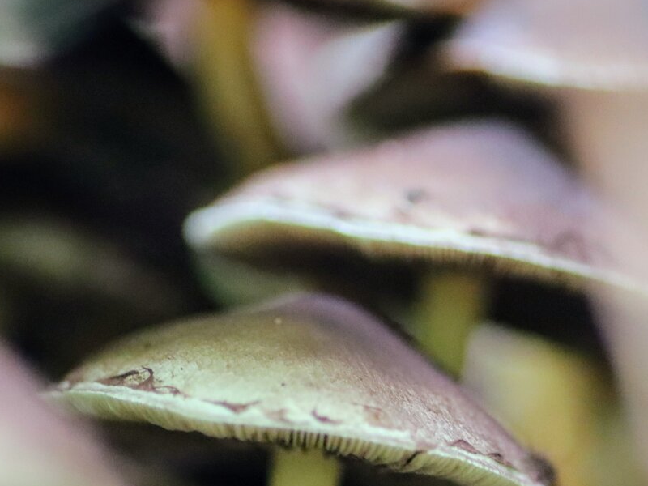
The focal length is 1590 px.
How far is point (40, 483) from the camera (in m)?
0.108
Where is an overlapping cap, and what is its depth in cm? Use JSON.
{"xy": [439, 213], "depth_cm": 11.8}
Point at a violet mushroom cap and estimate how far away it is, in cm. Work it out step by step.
Location: (312, 396)
Edges: (103, 349), (547, 467)
Size in the image = sqrt((547 - 103)**2 + (467 - 349)**2) = 459 px
True size ~ 3.1 cm
Distance = focal length * true size / size in the image = 1590 * 3.1 / 459 = 10.7 cm
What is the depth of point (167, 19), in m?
0.159
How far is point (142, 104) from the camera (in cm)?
14.8
